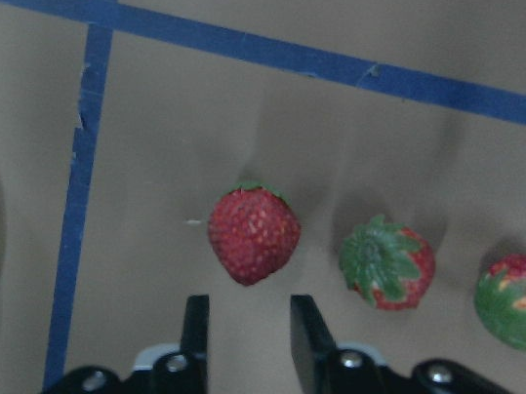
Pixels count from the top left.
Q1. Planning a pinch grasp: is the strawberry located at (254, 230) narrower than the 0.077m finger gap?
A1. yep

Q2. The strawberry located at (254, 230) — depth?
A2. approx. 158mm

